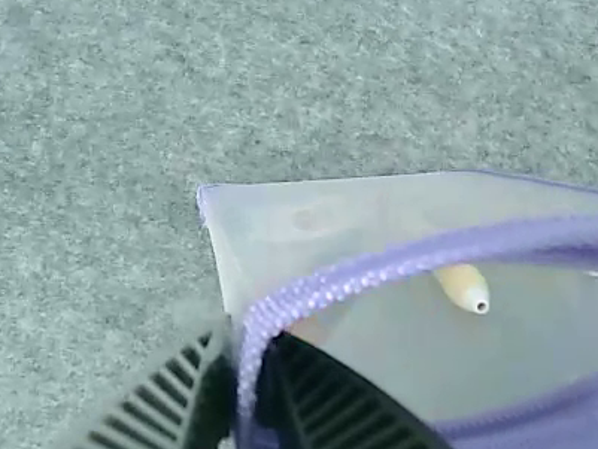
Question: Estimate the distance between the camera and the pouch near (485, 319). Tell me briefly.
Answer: Approximately 27.7 cm.

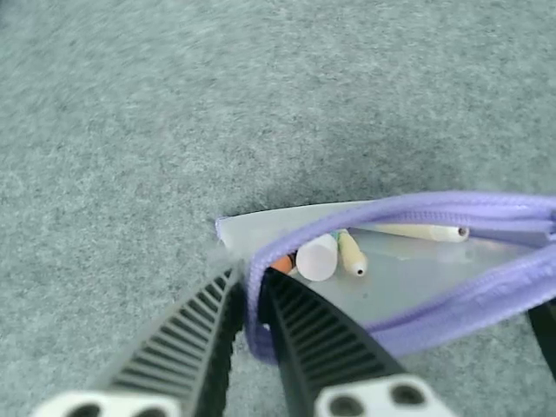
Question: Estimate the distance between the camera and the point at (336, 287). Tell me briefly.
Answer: Approximately 28.7 cm.

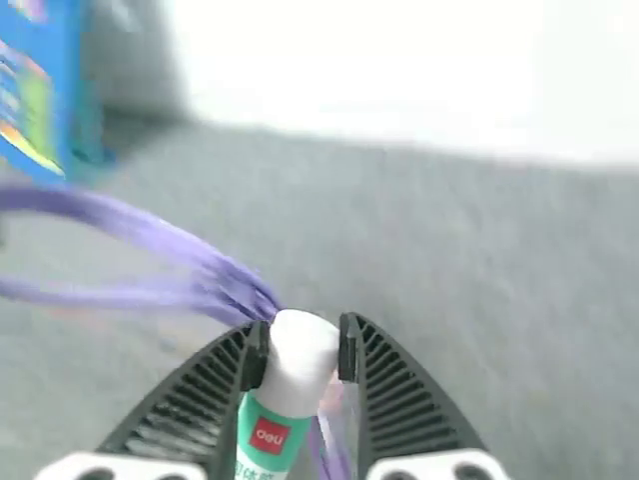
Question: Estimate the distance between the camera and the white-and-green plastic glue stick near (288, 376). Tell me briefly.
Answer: Approximately 12.1 cm.

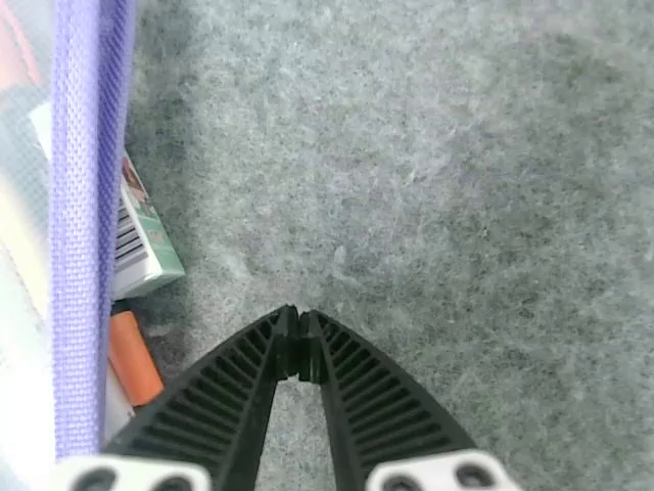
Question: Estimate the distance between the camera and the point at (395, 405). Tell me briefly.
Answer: Approximately 9.0 cm.

